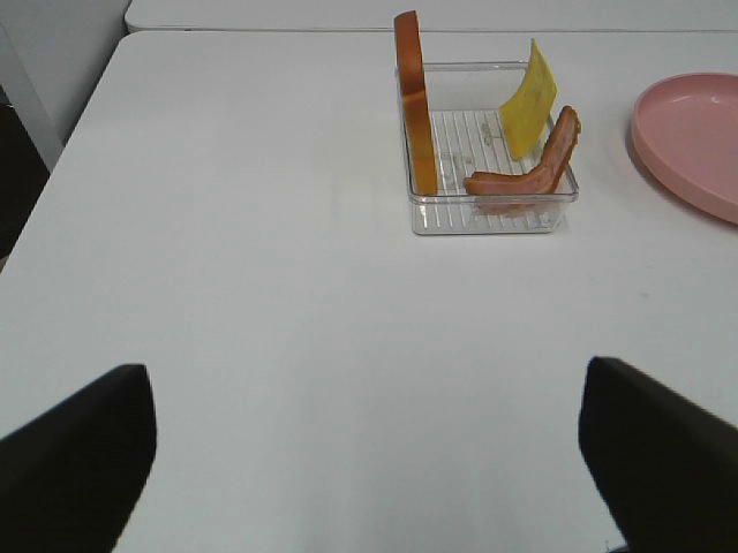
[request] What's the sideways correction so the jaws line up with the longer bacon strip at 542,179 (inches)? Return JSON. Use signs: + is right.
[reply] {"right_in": 6.2}
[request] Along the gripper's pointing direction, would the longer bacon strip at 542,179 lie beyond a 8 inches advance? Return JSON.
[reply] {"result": true}
